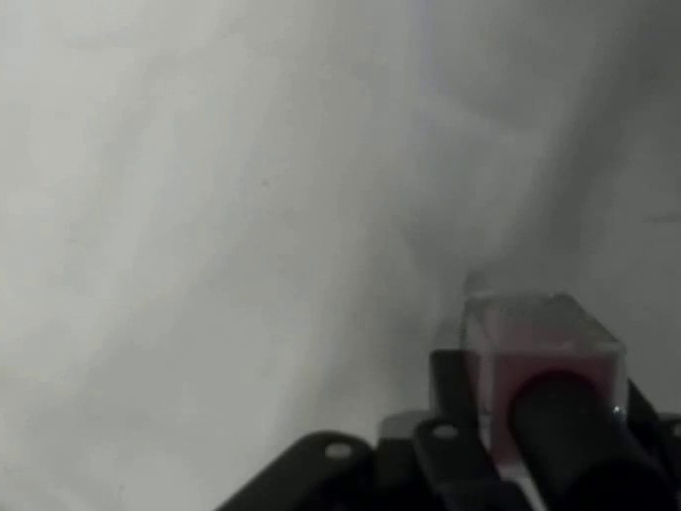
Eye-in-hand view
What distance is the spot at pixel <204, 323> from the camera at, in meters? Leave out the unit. 0.199
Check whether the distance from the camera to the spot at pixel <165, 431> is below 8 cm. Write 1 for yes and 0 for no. 0
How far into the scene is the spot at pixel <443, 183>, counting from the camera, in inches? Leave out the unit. 7.4
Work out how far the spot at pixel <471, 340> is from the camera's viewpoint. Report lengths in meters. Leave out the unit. 0.163
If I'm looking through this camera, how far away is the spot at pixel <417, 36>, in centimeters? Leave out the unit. 18.3
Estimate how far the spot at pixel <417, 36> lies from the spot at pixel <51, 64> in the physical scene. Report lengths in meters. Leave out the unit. 0.093
